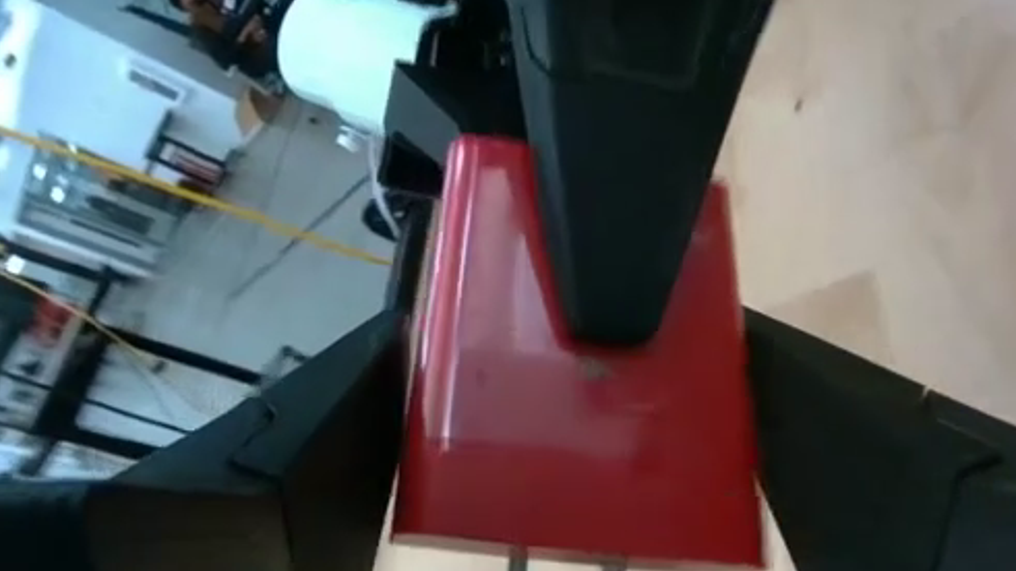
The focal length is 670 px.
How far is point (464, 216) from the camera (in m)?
0.095
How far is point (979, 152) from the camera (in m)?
0.225
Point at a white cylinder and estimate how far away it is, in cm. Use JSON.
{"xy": [352, 29], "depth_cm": 44.2}
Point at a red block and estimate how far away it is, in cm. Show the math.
Pixel: (578, 458)
Edges: (420, 337), (743, 369)
Apparent span = sqrt((743 - 420)^2 + (369 - 337)^2) = 325 px
Actual span: about 4.3 cm
Distance from the camera = focal length * actual span / apparent span = 670 * 4.3 / 325 = 8.9 cm
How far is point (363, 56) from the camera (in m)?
0.437
